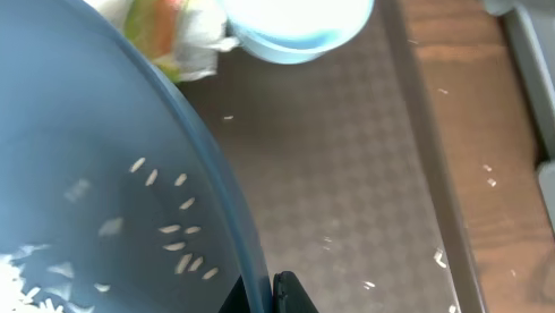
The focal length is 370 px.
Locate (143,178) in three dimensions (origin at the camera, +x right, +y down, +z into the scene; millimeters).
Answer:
(-46, 8, 123)

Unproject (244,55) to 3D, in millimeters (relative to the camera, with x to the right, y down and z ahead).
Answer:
(-28, -84, 304)

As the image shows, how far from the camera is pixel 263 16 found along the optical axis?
31.1 cm

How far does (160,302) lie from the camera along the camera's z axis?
12.6 cm

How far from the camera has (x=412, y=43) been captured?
1.121 ft

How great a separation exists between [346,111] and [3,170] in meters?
0.244

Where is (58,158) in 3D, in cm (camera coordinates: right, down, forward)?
(-8.0, 0.1, 13.0)

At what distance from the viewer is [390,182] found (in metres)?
0.308

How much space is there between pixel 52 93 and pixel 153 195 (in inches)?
1.95

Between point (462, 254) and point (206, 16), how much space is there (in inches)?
11.14

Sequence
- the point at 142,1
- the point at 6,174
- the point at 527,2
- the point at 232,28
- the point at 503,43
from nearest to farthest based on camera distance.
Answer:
the point at 6,174 → the point at 142,1 → the point at 232,28 → the point at 527,2 → the point at 503,43

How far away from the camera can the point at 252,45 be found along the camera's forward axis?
0.933ft

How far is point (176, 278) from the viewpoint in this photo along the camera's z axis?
12.3 centimetres

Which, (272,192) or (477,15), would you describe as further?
(477,15)

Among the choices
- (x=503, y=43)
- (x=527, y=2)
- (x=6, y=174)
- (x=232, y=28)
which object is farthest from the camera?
(x=503, y=43)

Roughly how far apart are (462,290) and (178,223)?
270 millimetres

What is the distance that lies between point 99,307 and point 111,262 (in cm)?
1.9

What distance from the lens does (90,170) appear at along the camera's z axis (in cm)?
12.8

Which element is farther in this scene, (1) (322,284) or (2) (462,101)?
(2) (462,101)

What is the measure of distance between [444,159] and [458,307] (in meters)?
0.122

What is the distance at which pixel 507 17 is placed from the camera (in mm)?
360

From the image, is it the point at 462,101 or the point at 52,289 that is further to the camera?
the point at 462,101

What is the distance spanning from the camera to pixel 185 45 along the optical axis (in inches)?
11.31
